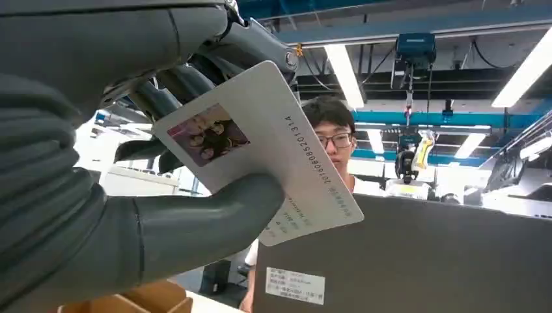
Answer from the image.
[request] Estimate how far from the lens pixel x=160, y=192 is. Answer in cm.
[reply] Roughly 64.0 cm from the viewpoint.
